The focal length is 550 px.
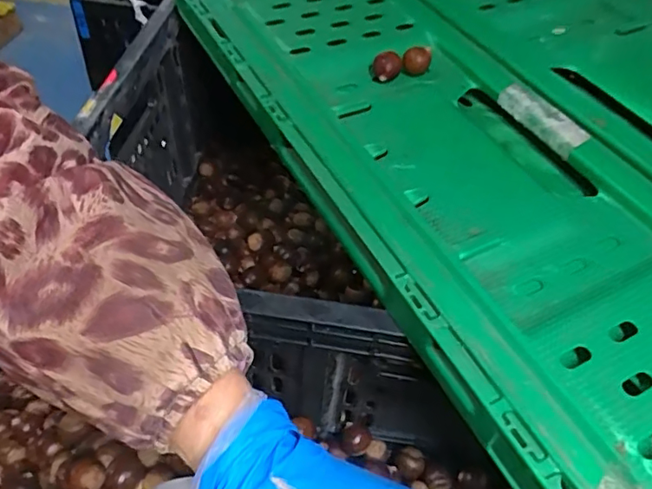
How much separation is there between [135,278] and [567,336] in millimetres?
207

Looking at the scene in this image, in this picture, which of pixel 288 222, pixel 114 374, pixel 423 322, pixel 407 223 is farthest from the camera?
pixel 288 222

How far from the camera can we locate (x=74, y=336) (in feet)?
0.695

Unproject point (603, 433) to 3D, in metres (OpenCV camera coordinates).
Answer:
(0.122, 0.083, 0.242)

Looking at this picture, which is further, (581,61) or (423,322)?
(581,61)

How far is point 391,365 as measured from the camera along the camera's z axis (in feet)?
1.141

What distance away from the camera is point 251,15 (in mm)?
450

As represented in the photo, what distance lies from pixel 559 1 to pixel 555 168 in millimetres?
215

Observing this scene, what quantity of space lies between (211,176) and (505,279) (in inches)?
16.59

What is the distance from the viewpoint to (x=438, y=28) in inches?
17.28

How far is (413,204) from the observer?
0.327 meters

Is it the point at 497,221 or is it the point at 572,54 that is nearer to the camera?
the point at 497,221

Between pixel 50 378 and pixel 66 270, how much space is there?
4.4 cm

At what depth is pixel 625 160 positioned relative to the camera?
0.373m

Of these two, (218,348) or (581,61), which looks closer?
(218,348)

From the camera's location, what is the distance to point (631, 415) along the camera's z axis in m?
0.246

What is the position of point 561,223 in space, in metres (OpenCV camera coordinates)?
(0.141, -0.013, 0.330)

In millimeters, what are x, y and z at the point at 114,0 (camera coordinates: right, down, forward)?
(-427, -492, 1108)

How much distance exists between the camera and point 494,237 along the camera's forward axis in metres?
0.316

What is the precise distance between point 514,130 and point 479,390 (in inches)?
8.97

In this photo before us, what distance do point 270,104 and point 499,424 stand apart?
0.813 feet

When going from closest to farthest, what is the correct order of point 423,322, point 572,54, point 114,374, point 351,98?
point 114,374
point 423,322
point 351,98
point 572,54

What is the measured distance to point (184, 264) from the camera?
240mm
